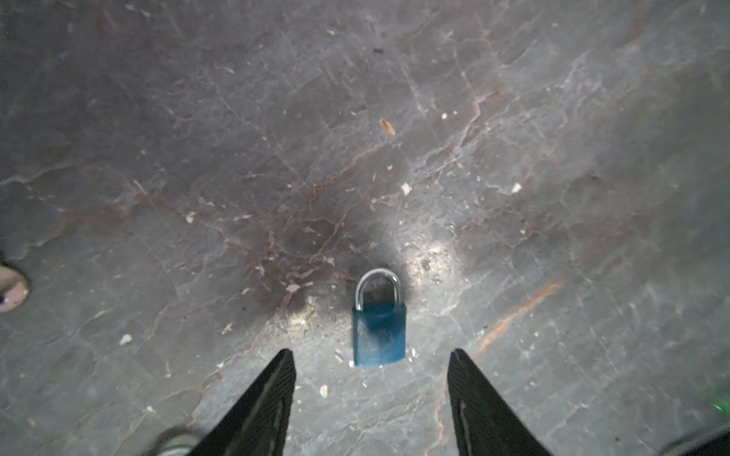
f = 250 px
1. Does a 3.4 cm opening suffice to grasp the bigger blue padlock across its width? Write 1 for yes and 0 for no.
1
2. The bigger blue padlock — depth, in cm? Digits only.
11.1
